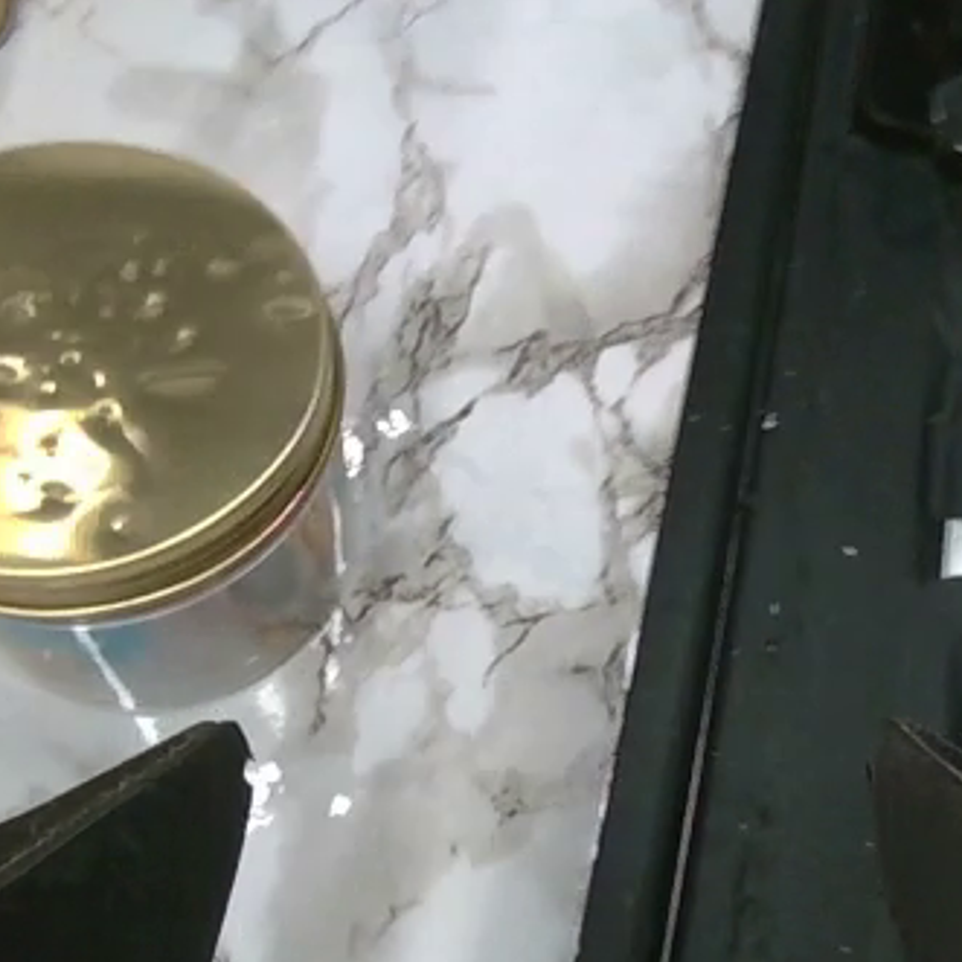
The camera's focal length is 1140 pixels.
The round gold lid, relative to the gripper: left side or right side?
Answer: Left.
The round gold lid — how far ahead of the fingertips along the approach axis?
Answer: 5.7 centimetres.
